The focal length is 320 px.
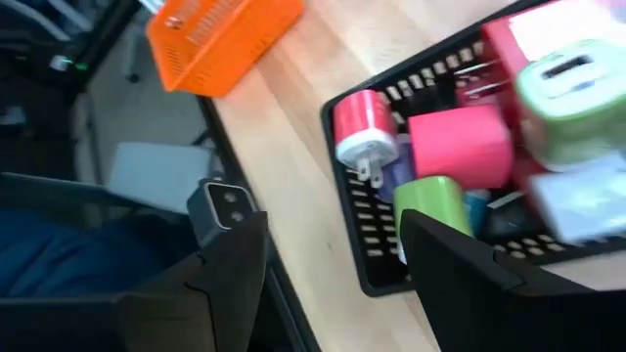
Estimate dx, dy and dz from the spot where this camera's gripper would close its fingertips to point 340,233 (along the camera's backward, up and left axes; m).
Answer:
(-0.126, -0.023, -0.010)

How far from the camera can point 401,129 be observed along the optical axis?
7.89 inches

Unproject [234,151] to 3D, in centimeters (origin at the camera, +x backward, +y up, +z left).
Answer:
(-31.2, 2.4, 7.6)

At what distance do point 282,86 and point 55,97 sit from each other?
48.1cm

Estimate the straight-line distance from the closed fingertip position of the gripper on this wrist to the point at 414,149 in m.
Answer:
0.075

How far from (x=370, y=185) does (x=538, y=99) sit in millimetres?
96

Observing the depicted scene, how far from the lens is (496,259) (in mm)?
69

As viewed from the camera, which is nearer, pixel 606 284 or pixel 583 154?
pixel 583 154

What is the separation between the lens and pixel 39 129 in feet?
1.761

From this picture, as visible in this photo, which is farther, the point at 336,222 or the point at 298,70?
the point at 298,70

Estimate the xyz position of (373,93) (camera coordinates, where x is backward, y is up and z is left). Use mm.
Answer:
(-184, 48, -35)

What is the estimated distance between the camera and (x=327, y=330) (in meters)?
0.226

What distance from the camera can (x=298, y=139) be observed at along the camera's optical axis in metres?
0.270

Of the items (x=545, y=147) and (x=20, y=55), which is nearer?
(x=545, y=147)

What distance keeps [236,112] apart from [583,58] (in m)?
0.272

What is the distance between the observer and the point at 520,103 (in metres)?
0.121

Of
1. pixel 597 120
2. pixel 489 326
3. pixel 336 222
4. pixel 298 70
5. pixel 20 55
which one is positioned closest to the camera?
pixel 489 326

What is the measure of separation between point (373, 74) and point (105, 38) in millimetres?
495

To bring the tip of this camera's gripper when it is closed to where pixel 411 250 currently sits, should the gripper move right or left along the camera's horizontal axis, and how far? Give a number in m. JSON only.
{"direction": "right", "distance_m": 0.019}

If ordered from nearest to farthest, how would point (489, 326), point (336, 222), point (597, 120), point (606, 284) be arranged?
point (489, 326) → point (597, 120) → point (606, 284) → point (336, 222)

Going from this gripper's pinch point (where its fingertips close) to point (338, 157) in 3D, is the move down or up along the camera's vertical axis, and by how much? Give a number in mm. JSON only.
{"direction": "up", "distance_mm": 28}

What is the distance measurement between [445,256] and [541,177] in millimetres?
85

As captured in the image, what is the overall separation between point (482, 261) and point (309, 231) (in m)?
0.186

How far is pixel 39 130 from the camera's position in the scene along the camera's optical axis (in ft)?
1.763

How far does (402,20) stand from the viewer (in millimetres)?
240

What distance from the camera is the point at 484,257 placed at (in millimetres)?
70

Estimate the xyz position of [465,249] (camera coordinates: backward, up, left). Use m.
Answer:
(-0.074, -0.017, -0.036)
